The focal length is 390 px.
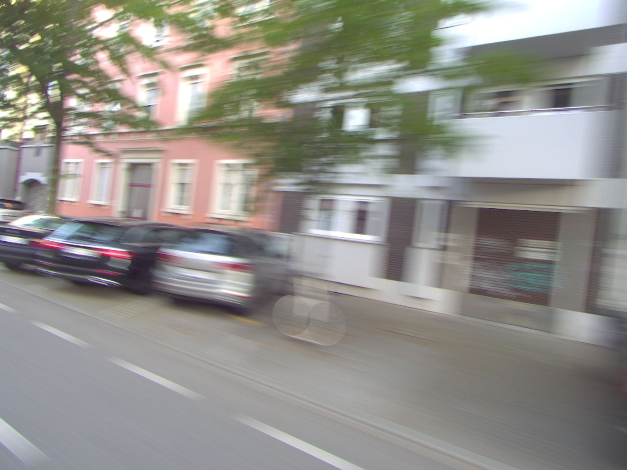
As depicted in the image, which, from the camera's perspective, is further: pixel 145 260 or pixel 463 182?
pixel 463 182

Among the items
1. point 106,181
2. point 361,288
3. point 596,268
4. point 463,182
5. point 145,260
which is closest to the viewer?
point 145,260

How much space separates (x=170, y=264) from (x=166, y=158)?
1050cm

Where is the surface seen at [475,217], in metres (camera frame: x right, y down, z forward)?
(4.04, -0.41, 9.56)

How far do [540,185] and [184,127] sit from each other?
7.81m

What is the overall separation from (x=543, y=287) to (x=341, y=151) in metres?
6.11

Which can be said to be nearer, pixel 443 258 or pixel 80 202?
pixel 443 258

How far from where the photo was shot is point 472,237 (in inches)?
376

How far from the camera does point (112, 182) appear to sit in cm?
1809

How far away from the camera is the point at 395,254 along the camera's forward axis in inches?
414

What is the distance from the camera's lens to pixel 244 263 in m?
6.78

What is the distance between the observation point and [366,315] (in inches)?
334

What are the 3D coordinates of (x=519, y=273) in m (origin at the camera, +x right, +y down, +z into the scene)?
(4.84, 0.87, 8.93)

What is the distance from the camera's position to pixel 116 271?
6900mm

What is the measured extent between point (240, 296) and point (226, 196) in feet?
28.9

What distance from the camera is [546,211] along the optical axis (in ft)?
28.7

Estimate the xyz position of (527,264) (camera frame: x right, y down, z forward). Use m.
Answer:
(4.98, 0.67, 8.88)

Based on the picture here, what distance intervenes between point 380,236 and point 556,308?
4515 millimetres

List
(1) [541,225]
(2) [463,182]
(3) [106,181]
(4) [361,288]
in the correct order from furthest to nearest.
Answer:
(3) [106,181] > (4) [361,288] > (2) [463,182] > (1) [541,225]

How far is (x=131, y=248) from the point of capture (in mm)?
7336

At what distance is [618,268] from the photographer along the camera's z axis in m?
7.83

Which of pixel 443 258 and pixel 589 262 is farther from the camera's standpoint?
pixel 443 258

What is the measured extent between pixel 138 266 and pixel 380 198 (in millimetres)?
6491
